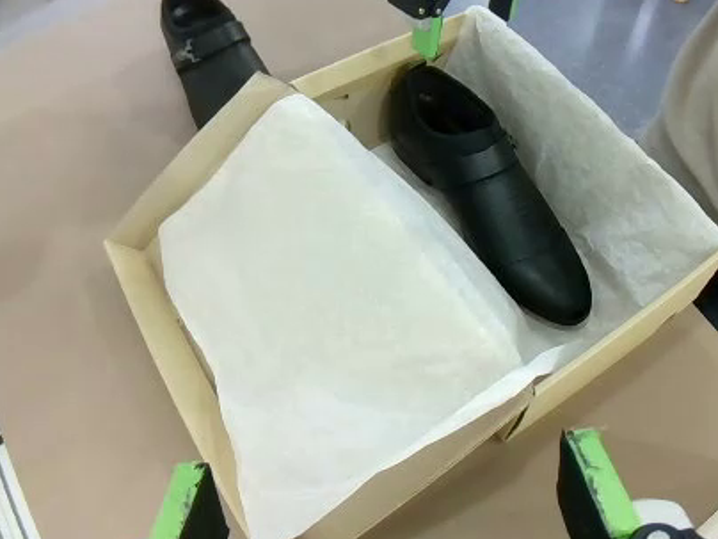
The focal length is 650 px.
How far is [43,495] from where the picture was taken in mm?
503

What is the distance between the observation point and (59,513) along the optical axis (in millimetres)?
492

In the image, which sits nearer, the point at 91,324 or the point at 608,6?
the point at 91,324

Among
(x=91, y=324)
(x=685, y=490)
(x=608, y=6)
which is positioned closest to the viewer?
(x=685, y=490)

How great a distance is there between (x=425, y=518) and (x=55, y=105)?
0.663 meters

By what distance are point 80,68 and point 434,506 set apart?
698 millimetres

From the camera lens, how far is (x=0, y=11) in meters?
2.219

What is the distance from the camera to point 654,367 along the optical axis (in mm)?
474

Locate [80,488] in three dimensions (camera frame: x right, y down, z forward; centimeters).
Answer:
(-23.9, 18.8, 50.2)

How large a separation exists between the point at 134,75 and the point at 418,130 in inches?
16.72

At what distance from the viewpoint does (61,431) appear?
531mm

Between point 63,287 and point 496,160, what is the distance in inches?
17.11

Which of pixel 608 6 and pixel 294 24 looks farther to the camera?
pixel 608 6

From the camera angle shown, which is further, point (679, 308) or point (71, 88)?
point (71, 88)

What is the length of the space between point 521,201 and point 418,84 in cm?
13.0

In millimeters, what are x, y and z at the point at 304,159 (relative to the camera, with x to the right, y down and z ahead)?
(-38, -76, 445)

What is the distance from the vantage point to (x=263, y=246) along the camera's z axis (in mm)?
463

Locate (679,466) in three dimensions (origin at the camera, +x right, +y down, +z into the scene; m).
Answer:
(0.240, 0.150, 0.432)

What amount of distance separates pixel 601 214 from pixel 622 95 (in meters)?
1.386

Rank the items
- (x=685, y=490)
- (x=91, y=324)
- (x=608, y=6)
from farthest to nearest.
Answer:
(x=608, y=6) > (x=91, y=324) > (x=685, y=490)

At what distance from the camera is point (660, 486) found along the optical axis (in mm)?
428

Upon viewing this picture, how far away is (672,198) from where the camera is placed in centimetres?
42.8

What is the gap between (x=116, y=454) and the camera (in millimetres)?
514
